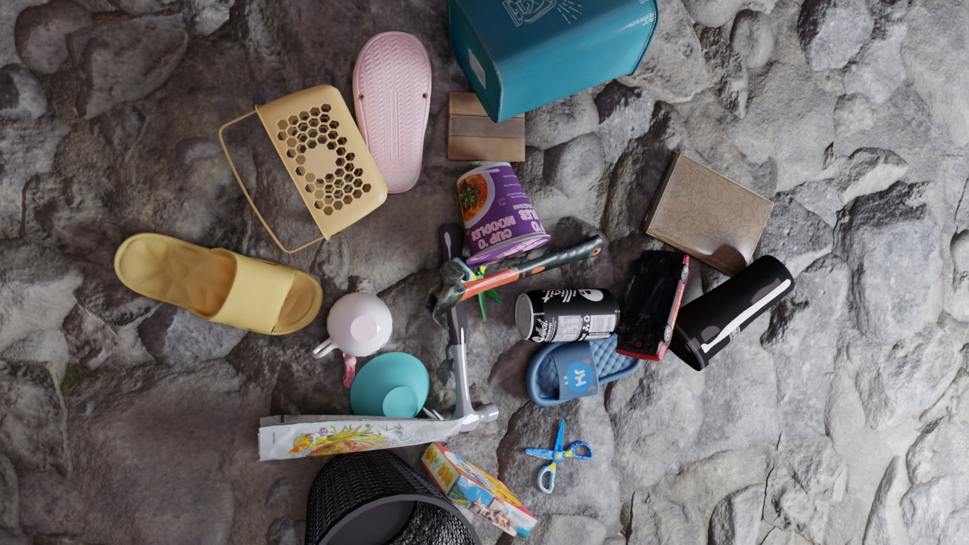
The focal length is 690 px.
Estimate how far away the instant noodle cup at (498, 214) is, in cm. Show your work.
Opposite edges: (471, 169), (514, 257)
Actual size across the line of sight: about 13.9 cm
Size in the image = sqrt((514 - 471)^2 + (257 - 169)^2) = 98 px
Distance from the camera = focal length * actual size / size in the image = 690 * 13.9 / 98 = 97.9 cm
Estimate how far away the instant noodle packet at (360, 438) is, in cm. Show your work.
Opposite edges: (258, 438), (462, 425)
Actual size across the line of sight: about 28.2 cm
Size in the image = sqrt((462 - 258)^2 + (438 - 425)^2) = 204 px
Distance from the camera = focal length * actual size / size in the image = 690 * 28.2 / 204 = 95.4 cm
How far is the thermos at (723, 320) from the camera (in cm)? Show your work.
Opposite edges: (673, 353), (778, 259)
Actual size across the line of sight: about 22.9 cm
Size in the image = sqrt((778 - 673)^2 + (353 - 259)^2) = 141 px
Distance from the camera = focal length * actual size / size in the image = 690 * 22.9 / 141 = 112.1 cm
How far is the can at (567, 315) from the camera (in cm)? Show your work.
Opposite edges: (514, 315), (619, 312)
Actual size across the line of sight: about 16.2 cm
Size in the image = sqrt((619 - 514)^2 + (315 - 312)^2) = 105 px
Distance from the camera = focal length * actual size / size in the image = 690 * 16.2 / 105 = 106.5 cm
